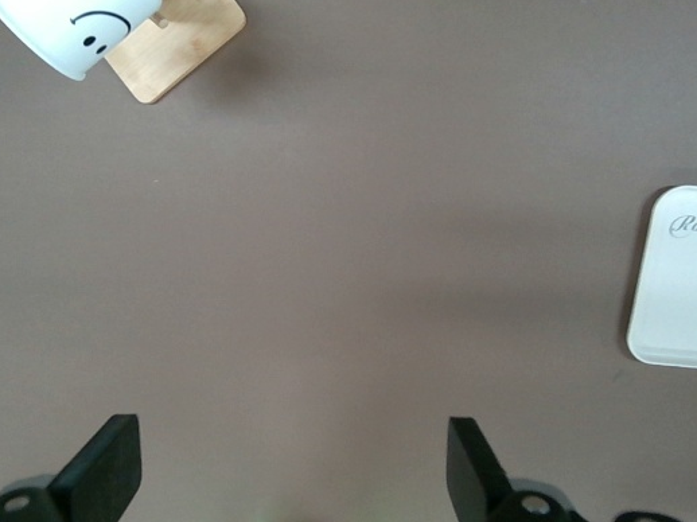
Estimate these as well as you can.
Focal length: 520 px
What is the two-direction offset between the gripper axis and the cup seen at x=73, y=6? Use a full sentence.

To center the cup seen at x=73, y=6 on the tool axis, the gripper moves 6.0 in left and 8.0 in up.

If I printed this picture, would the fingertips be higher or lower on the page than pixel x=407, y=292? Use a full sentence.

In the picture, the fingertips appear lower than pixel x=407, y=292.

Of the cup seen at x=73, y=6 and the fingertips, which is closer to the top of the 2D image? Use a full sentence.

The cup seen at x=73, y=6 is nearer the top of the 2D image than the fingertips.

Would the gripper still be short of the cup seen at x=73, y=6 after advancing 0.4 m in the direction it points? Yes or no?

No.

